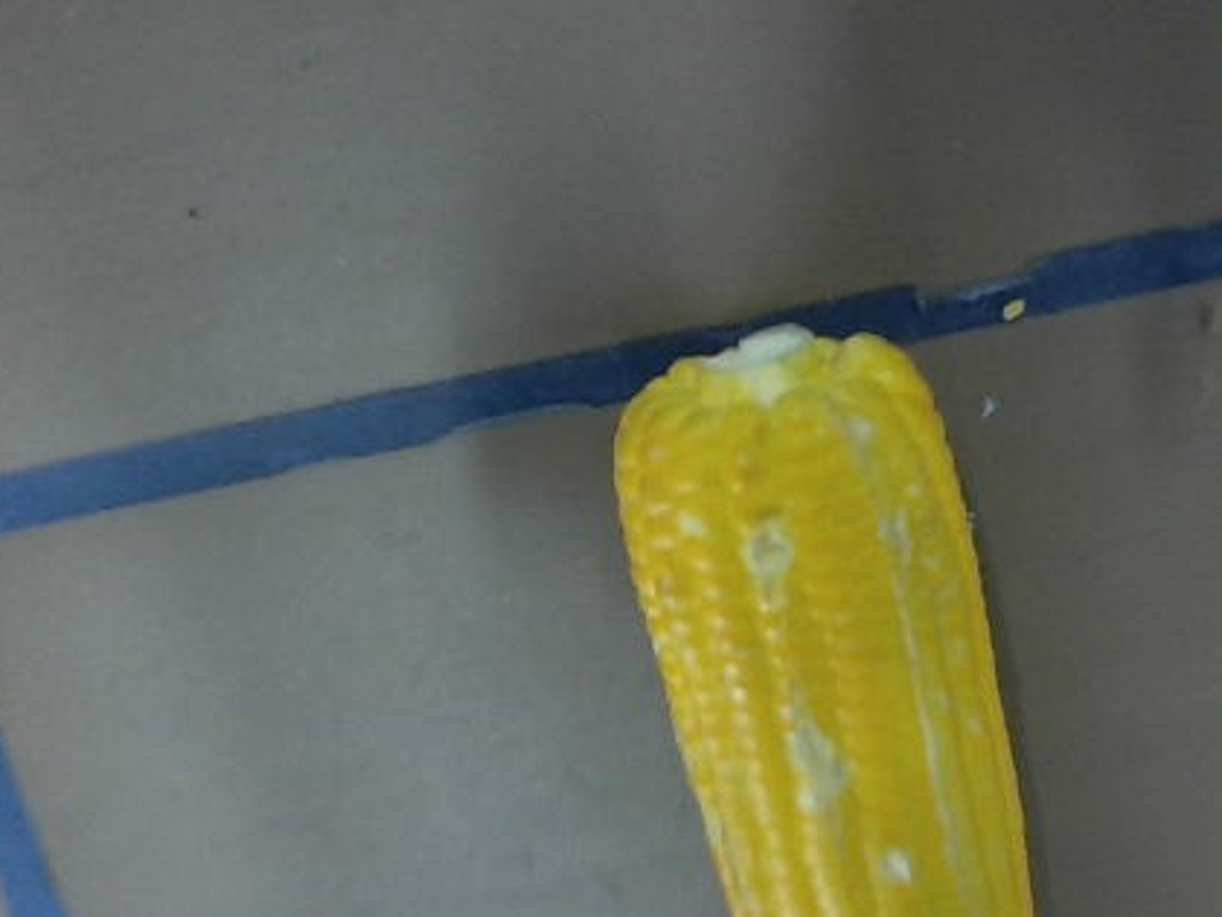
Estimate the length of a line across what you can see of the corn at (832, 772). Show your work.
Actual size ~ 4.8 cm
Opposite edges: (703, 805), (1005, 730)
Size in the image = sqrt((1005 - 703)**2 + (805 - 730)**2) = 311 px
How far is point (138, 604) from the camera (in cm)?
23.1
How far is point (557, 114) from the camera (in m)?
0.211
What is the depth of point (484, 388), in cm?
22.3
